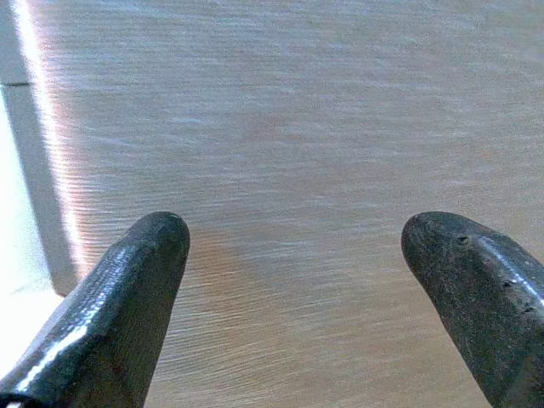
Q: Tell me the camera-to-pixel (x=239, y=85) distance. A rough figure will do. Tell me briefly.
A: Its depth is about 11 centimeters.
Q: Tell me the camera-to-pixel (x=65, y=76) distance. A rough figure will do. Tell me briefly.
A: Its depth is about 10 centimeters.
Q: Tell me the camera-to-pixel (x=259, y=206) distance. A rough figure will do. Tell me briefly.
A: Its depth is about 12 centimeters.
